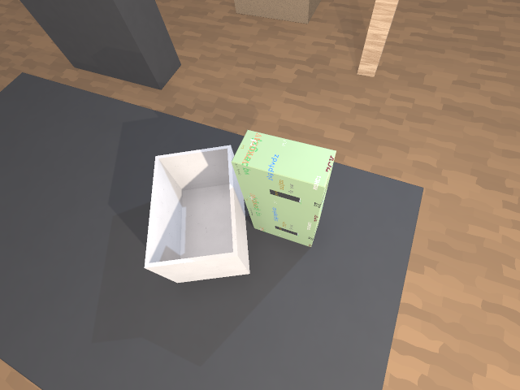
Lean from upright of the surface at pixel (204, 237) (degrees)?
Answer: 90
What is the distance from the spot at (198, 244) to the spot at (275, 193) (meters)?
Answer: 0.21
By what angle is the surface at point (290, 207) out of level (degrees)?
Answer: 90
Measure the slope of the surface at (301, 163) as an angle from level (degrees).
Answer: 0
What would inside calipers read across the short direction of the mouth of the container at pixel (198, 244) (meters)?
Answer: 0.11
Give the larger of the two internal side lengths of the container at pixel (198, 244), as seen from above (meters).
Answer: 0.16
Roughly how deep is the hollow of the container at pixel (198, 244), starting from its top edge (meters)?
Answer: 0.11
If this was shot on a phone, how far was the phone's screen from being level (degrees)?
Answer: 28
